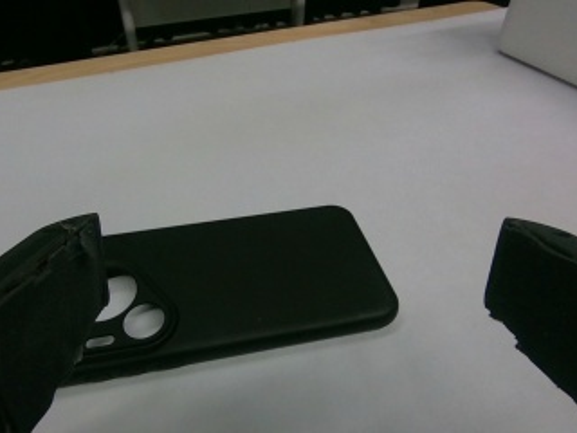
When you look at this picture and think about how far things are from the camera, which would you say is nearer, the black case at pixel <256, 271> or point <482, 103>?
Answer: I'd say the black case at pixel <256, 271>.
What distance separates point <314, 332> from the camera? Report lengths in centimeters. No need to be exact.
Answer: Its depth is about 17 centimeters.
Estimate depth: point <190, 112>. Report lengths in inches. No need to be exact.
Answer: I'd estimate 12 inches.
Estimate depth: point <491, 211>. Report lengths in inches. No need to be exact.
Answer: That's 10 inches.
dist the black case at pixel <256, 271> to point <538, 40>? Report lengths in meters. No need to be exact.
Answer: It's about 0.38 meters.
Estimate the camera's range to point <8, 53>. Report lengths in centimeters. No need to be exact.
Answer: It's roughly 163 centimeters from the lens.
